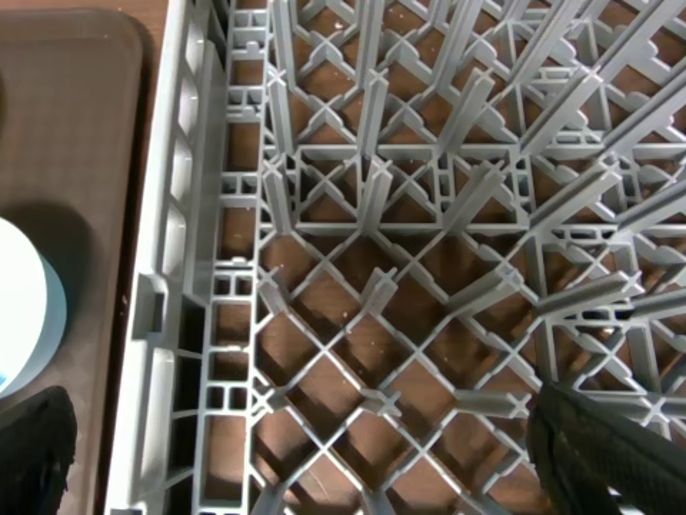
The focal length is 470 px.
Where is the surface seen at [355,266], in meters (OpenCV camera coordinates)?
(0.007, 0.006, 0.300)

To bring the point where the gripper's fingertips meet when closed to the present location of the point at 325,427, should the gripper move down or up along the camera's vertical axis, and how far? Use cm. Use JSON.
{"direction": "down", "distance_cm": 6.7}

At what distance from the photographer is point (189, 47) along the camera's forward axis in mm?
253

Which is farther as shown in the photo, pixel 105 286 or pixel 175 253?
pixel 105 286

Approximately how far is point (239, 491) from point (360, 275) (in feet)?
0.48

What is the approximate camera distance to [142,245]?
0.20 metres

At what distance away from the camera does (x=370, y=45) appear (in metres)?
0.28

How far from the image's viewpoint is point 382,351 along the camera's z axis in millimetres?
290

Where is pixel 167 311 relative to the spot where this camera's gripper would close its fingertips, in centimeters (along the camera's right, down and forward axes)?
(-7.5, -0.8, 12.4)

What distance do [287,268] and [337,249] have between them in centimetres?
3.5

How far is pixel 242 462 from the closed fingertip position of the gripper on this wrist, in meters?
0.20

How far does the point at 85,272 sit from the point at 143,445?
15.8 centimetres

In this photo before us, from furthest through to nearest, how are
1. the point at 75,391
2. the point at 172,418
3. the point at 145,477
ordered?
the point at 75,391, the point at 172,418, the point at 145,477

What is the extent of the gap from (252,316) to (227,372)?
0.04 meters

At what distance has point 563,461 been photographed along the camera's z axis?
89 millimetres

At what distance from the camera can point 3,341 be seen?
0.900ft

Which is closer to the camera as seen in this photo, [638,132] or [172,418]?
[172,418]

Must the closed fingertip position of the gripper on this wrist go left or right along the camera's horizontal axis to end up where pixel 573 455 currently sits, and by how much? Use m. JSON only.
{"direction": "right", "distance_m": 0.051}

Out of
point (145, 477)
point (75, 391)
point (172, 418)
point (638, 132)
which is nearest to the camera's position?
point (145, 477)

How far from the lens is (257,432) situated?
0.899ft

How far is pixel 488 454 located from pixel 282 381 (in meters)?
0.13

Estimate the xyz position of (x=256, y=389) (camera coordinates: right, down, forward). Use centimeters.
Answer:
(-5.1, 7.8, 27.0)

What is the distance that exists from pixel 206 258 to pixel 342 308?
0.09 m

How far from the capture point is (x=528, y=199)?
12.15 inches

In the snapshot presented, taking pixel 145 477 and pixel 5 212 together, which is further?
pixel 5 212

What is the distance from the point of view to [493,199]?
314mm

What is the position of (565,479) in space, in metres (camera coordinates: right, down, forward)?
(0.040, 0.041, 0.089)
